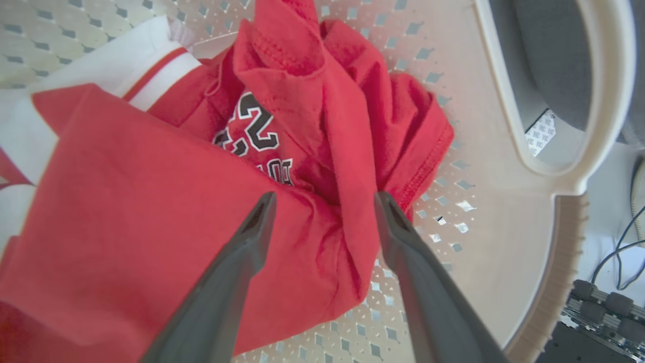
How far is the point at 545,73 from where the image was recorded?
8.32 inches

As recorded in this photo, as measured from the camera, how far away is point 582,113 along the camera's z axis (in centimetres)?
20.0

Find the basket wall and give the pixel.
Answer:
[498, 237]

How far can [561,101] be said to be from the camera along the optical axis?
215 mm

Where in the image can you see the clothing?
(126, 212)

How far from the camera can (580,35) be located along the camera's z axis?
6.62 inches
